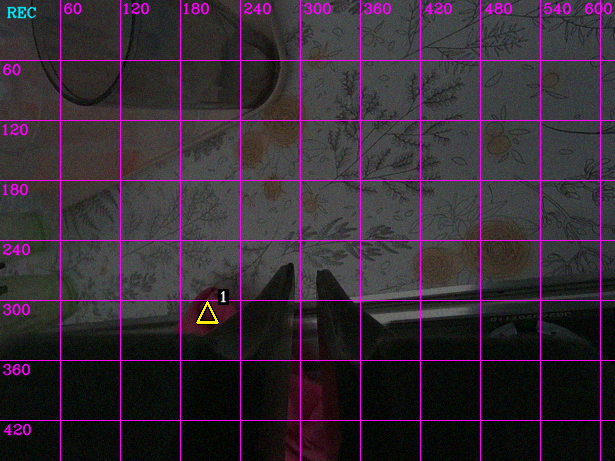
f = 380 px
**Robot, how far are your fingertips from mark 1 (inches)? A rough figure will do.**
8 inches

